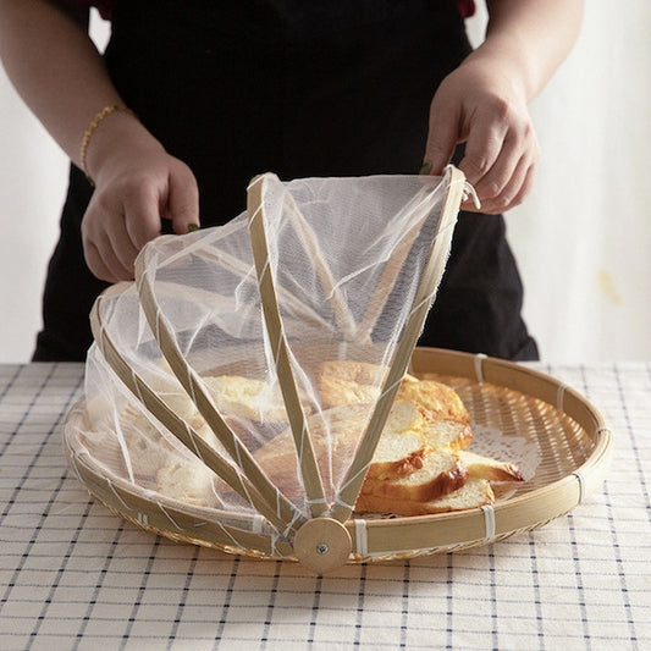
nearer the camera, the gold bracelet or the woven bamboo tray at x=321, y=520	the woven bamboo tray
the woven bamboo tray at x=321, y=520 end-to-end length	359 mm
